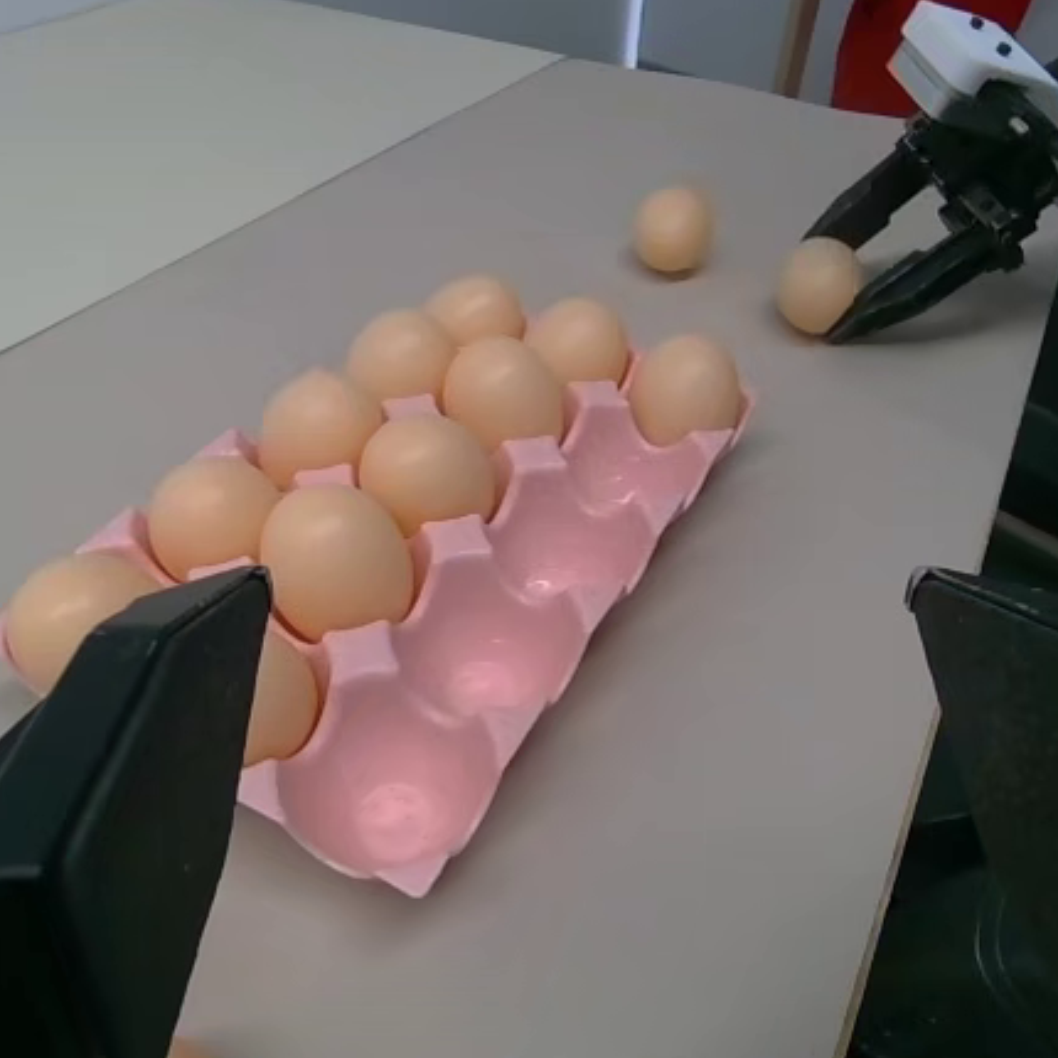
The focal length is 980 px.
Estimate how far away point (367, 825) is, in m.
0.231
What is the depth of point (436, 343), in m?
0.322
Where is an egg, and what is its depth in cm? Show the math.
Pixel: (333, 549)
Opposite edges: (318, 486), (352, 625)
Size in pixels = √((352 − 318)² + (625 − 486)²) = 143 px
Physical size ≈ 3.7 cm
Distance = focal length × physical size ÷ size in pixels = 980 × 3.7 ÷ 143 = 25.4 cm
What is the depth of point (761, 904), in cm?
22.4
